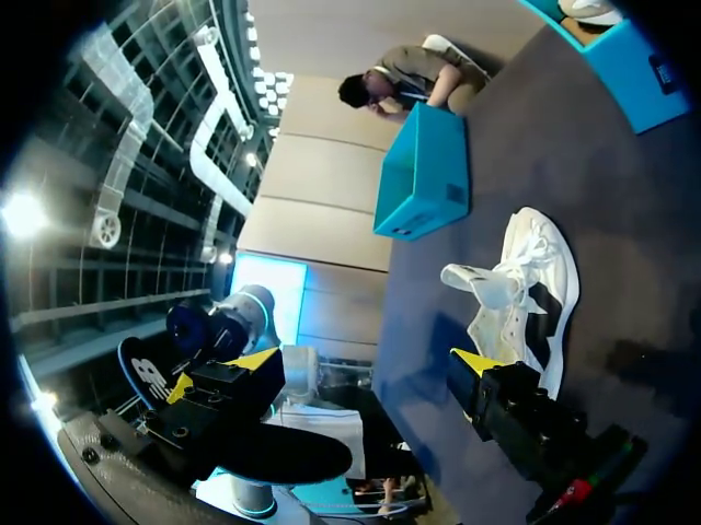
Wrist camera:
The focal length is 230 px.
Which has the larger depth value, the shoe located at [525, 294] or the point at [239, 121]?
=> It would be the point at [239, 121].
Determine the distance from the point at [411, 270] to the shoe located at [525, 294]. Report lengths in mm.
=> approx 570 mm
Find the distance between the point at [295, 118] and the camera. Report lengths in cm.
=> The point at [295, 118] sits about 216.3 cm away.
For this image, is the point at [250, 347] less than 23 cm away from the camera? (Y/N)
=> N
